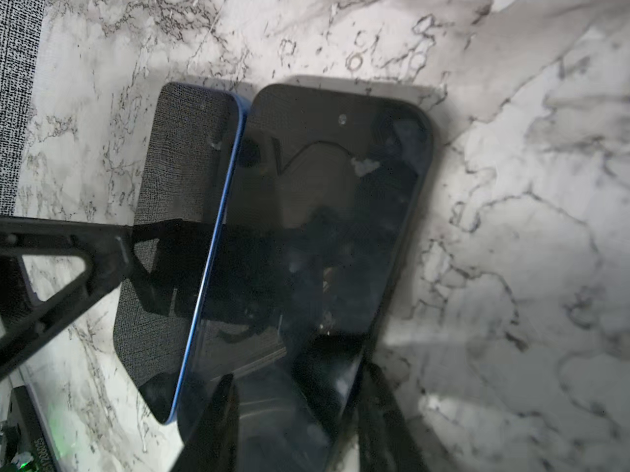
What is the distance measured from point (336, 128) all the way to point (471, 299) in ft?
0.185

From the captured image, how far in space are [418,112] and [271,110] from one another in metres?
0.052

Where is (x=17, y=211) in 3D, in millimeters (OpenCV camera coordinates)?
(-362, -28, 360)

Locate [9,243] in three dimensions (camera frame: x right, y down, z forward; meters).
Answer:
(-0.089, 0.002, 0.087)

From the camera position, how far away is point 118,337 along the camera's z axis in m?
0.183

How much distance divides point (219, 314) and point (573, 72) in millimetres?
126

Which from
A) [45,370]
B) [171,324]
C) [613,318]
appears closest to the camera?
[613,318]

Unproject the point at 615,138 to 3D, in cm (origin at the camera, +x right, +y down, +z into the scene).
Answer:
(6.1, -1.9, 7.4)

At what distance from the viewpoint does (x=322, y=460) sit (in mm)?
103

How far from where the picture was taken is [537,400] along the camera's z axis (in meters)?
0.082

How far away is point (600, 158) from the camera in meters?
0.075

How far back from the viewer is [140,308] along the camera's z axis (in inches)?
6.57

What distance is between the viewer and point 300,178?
106mm

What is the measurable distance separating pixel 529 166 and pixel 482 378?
0.159 feet

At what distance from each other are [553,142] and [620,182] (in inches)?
0.54

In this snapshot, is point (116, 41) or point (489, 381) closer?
point (489, 381)

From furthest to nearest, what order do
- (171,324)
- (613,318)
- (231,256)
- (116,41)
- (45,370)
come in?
1. (45,370)
2. (116,41)
3. (171,324)
4. (231,256)
5. (613,318)

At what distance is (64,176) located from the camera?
0.875ft

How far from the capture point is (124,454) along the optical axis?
0.622ft

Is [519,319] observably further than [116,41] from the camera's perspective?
No

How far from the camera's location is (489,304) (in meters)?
0.086

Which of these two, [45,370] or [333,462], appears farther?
[45,370]
